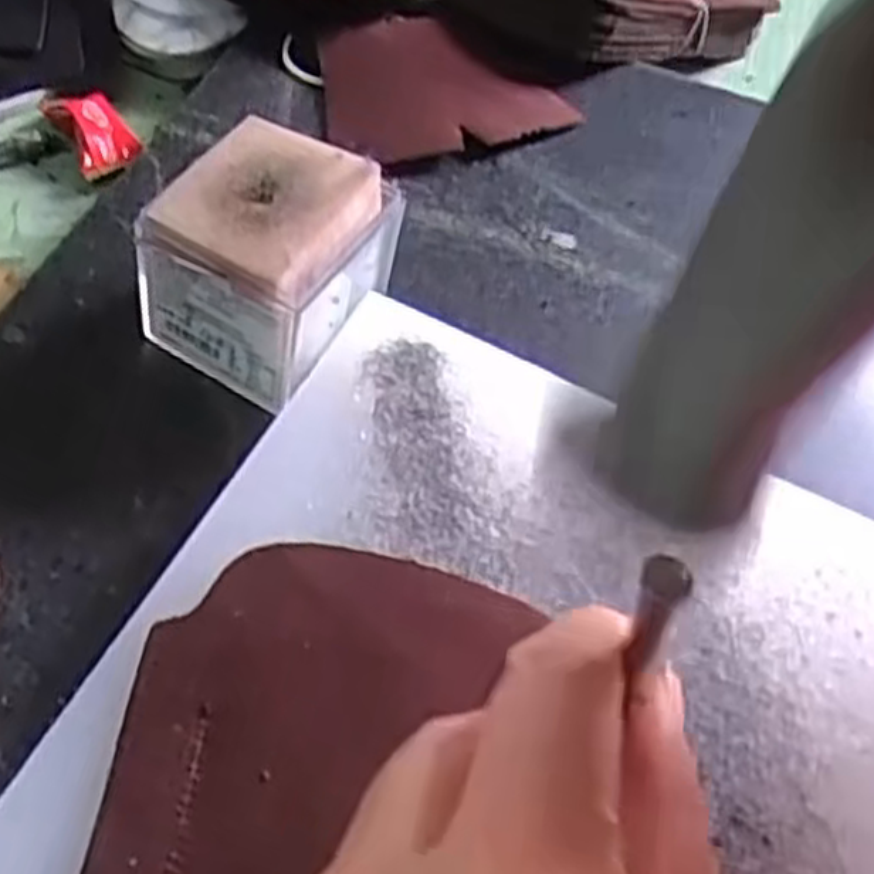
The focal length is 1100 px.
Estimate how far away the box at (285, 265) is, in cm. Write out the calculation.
Edge pixels: (353, 152), (174, 357)
Physical size ≈ 7.9 cm
Size in pixels = sqrt((353 - 174)^2 + (357 - 152)^2) = 272 px
Depth = focal length * physical size / size in pixels = 1100 * 7.9 / 272 = 31.9 cm
